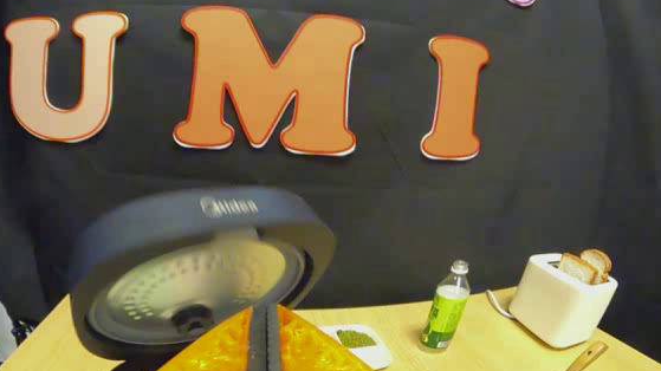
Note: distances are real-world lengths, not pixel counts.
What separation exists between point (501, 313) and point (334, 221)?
484 millimetres

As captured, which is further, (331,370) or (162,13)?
(162,13)

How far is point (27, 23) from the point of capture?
0.549 m

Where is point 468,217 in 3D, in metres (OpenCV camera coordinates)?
(0.337, 0.094, 0.874)

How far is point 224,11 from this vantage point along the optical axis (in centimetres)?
63.8

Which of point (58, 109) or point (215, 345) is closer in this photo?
point (215, 345)

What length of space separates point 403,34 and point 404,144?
264mm

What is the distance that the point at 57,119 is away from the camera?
0.635m

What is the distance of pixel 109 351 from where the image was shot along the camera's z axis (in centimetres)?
26.4

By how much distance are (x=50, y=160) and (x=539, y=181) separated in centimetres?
119.5

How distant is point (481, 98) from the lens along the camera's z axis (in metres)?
0.808

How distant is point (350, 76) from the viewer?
0.726 m

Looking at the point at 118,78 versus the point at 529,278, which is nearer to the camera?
the point at 118,78

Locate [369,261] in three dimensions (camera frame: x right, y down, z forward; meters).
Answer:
(0.092, 0.196, 0.842)

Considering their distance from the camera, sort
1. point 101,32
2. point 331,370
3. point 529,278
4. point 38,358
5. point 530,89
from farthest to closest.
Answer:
point 530,89 > point 529,278 > point 101,32 > point 38,358 > point 331,370

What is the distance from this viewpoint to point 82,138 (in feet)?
2.156

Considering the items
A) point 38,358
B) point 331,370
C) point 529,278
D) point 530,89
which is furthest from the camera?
point 530,89

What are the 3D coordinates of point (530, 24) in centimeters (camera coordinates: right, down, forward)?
(54.4, -44.2, 80.1)

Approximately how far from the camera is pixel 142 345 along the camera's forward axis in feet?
0.950

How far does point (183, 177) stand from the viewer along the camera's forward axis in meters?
0.713

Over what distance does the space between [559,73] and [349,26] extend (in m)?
0.612

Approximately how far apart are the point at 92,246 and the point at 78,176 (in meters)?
0.644

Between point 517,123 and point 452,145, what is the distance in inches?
8.07
